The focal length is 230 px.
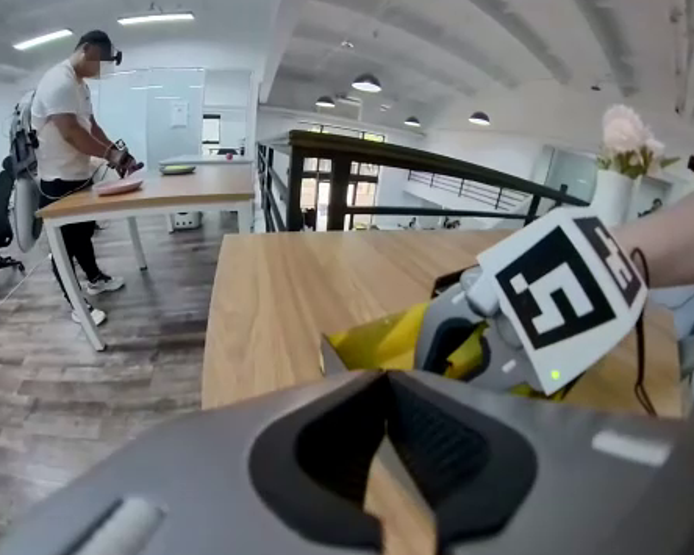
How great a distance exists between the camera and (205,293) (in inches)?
62.88

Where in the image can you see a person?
(71, 143)

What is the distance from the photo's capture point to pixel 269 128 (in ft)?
19.387

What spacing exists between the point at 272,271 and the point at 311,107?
23.810 feet

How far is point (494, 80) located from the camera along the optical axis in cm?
380.1

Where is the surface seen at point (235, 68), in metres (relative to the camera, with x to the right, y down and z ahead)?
(-2.351, -4.006, 3.444)

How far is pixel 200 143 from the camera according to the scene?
3876 mm

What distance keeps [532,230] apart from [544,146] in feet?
23.916

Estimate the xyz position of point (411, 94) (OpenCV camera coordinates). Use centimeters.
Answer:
(181.2, -544.0, 561.4)

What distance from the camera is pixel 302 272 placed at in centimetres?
44.0

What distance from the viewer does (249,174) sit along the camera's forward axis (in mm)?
1467

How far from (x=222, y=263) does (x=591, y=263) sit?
509 millimetres

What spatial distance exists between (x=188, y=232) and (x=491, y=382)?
3076 millimetres

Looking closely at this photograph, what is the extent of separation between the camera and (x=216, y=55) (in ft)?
10.351

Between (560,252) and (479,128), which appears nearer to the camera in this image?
(560,252)

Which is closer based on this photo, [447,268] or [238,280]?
[238,280]

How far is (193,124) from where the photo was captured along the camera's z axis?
11.856 ft

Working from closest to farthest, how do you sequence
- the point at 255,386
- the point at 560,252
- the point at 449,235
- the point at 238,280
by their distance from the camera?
the point at 560,252 → the point at 255,386 → the point at 238,280 → the point at 449,235
